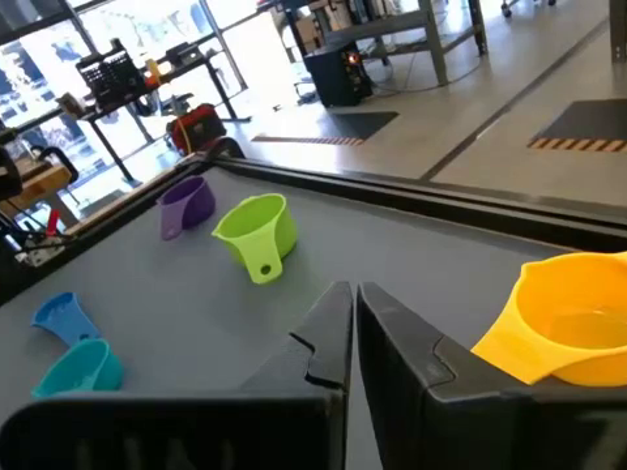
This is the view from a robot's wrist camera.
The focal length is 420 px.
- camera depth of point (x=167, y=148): 15 feet
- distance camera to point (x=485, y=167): 7 feet
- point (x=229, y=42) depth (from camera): 15 feet
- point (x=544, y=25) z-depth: 12 feet
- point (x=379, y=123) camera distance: 11 feet
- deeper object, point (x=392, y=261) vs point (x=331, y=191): point (x=331, y=191)
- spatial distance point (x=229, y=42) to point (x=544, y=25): 10 feet
